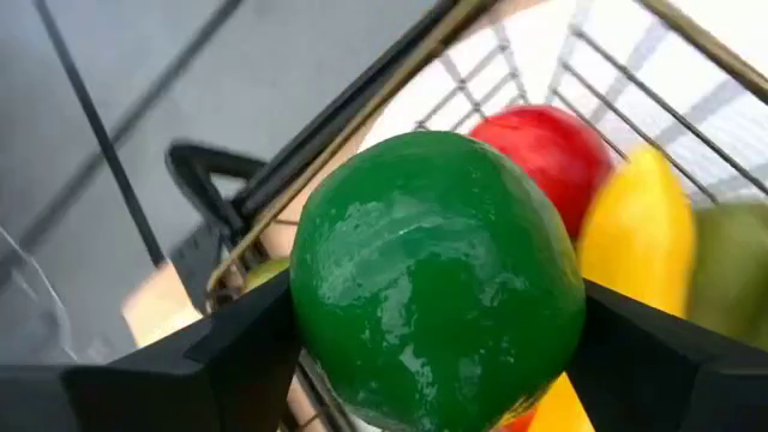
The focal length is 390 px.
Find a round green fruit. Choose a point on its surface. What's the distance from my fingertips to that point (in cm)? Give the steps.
Where the fingertips would meet: pixel (423, 287), depth ≈ 11.0 cm
Round green fruit: pixel (438, 276), depth ≈ 6.8 cm
Ahead = object depth − fingertip depth = 6.8 − 11.0 = -4.2 cm
Right of the fingertips ≈ -0.1 cm
Down from the fingertips ≈ -0.9 cm
Total distance = √(ahead² + right² + down²) = √((-4.2)² + (-0.1)² + (-0.9)²) = 4.3 cm
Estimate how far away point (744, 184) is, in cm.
20.6
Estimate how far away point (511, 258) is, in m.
0.070
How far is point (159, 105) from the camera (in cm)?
157.0
